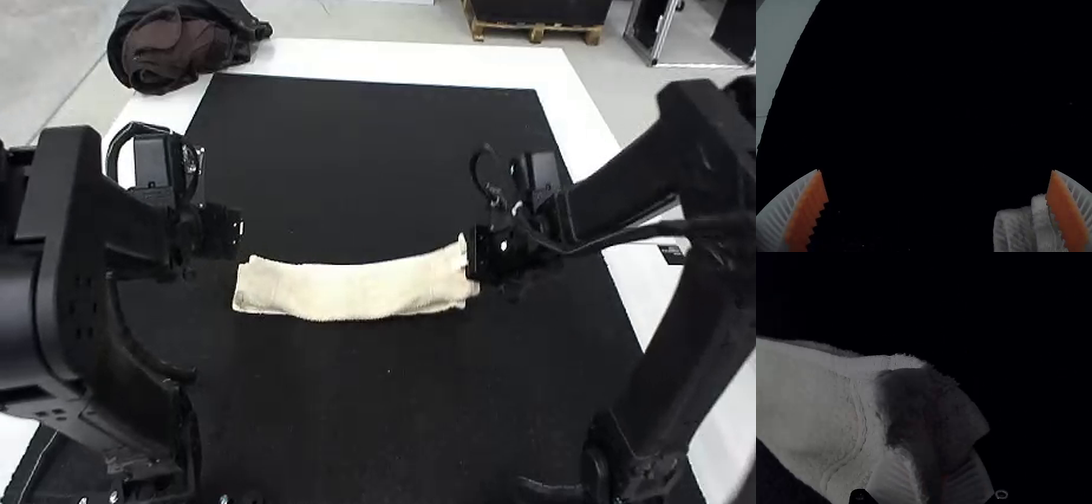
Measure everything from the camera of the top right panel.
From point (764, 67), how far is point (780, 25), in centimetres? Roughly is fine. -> 10 cm
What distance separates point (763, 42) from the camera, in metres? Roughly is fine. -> 0.39 m
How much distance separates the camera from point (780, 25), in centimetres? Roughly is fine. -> 41 cm
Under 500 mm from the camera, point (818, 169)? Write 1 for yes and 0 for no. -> 1
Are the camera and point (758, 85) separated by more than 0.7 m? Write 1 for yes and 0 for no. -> 0
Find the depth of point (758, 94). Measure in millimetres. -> 328 mm
